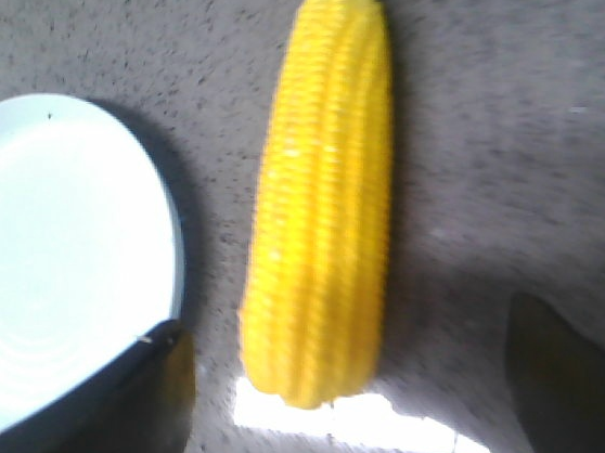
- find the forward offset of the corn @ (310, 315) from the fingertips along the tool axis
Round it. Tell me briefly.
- 6 cm from the fingertips.
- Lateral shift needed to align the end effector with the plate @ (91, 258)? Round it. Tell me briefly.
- 13 cm to the left, roughly.
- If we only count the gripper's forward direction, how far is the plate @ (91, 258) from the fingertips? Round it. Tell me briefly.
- 14 cm.
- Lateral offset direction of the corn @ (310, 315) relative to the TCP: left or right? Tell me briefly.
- That's left.
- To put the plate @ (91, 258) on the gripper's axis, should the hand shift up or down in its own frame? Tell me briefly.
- You'd move down.
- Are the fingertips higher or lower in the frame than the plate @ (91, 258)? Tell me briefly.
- The fingertips are lower in the frame.
